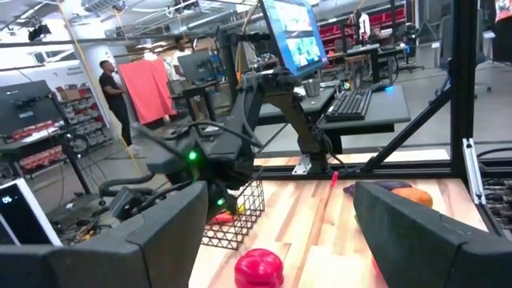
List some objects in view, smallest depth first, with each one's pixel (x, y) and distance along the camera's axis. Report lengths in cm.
red bell pepper: [260, 268]; 44.1 cm
black keyboard: [351, 106]; 116.2 cm
computer monitor: [293, 25]; 122.3 cm
computer monitor: [22, 221]; 142.2 cm
black computer mouse: [377, 87]; 142.4 cm
computer monitor: [22, 106]; 257.4 cm
computer monitor: [198, 67]; 443.6 cm
office chair: [408, 33]; 446.3 cm
red cloth: [146, 81]; 579.9 cm

